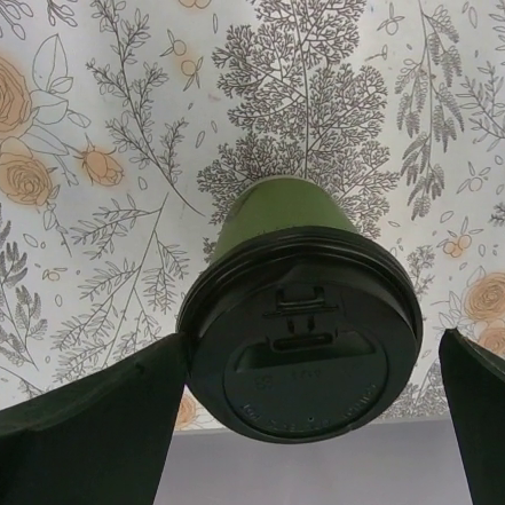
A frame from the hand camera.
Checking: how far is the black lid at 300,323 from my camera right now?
13.3 cm
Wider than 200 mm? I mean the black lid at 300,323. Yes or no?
No
